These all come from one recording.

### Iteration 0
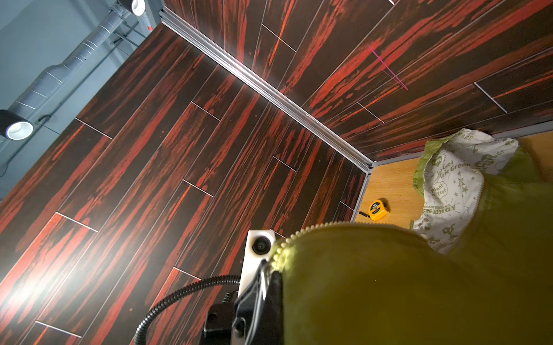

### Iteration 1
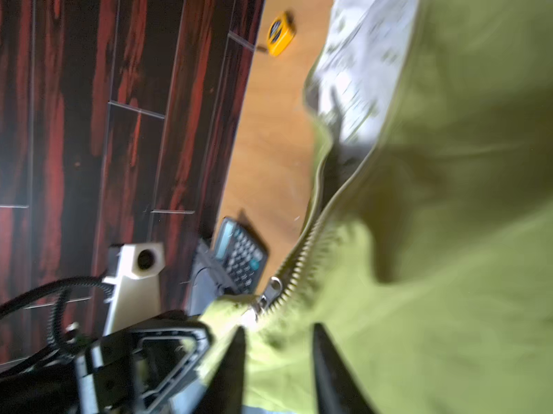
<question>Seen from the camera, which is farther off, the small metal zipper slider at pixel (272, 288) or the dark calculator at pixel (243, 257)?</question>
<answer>dark calculator</answer>
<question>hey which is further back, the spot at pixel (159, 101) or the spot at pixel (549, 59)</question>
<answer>spot at pixel (159, 101)</answer>
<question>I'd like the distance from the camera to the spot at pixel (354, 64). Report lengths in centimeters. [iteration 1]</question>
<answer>24.7</answer>
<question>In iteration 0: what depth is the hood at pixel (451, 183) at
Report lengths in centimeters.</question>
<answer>43.0</answer>
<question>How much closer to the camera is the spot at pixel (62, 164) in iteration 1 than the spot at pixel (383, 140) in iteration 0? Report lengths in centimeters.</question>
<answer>21.4</answer>
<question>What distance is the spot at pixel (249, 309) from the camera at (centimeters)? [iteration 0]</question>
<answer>14.6</answer>
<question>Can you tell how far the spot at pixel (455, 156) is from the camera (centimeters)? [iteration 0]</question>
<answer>44.7</answer>
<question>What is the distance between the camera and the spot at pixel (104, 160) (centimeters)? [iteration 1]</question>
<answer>51.3</answer>
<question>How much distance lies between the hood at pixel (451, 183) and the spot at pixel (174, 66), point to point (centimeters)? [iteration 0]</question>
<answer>86.9</answer>
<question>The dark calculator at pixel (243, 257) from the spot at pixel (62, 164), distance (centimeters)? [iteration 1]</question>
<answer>41.4</answer>
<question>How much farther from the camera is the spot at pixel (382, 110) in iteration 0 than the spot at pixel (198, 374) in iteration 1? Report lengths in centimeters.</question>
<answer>49.8</answer>
